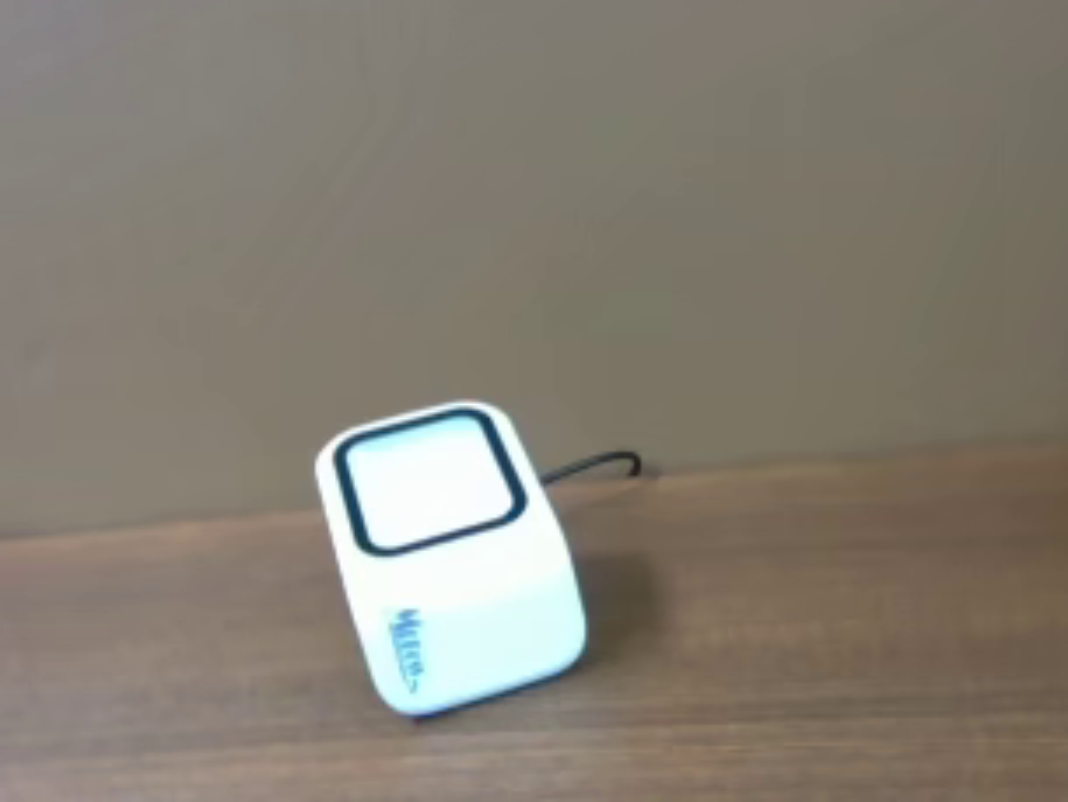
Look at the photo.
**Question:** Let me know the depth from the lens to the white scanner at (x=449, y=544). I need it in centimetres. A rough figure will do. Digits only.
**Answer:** 46

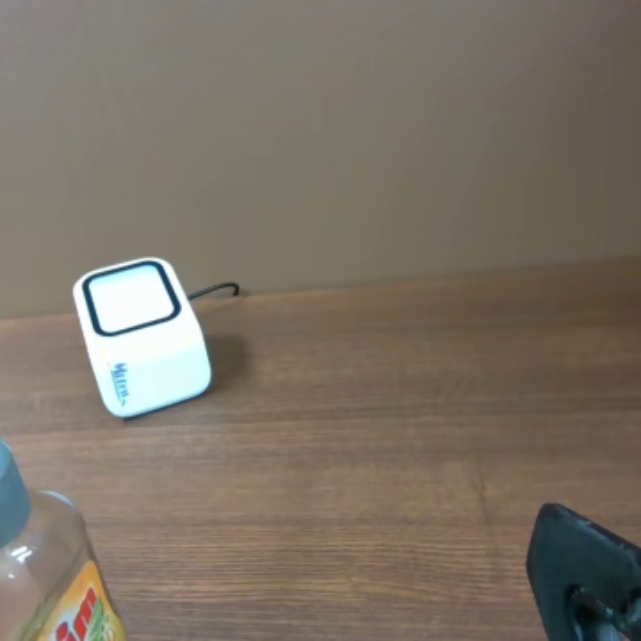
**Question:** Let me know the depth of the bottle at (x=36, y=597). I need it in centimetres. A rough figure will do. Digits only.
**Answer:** 17

